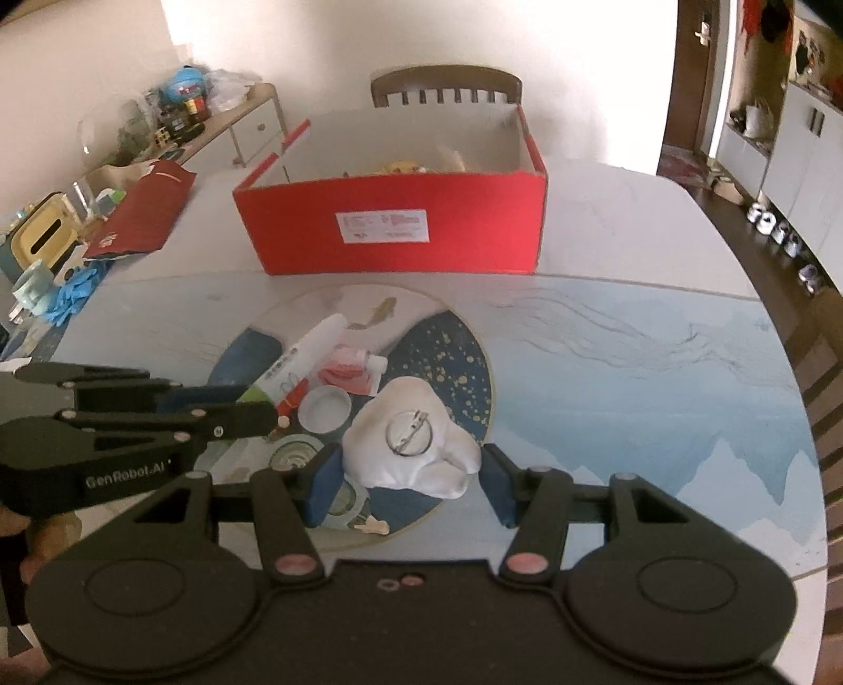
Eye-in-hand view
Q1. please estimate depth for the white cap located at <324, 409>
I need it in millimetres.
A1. 268 millimetres.

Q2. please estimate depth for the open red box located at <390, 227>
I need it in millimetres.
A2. 323 millimetres.

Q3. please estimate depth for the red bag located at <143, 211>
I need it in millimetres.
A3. 496 millimetres.

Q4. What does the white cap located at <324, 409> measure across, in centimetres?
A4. 3.9 centimetres.

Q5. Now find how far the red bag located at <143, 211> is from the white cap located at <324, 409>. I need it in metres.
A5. 0.524 metres.

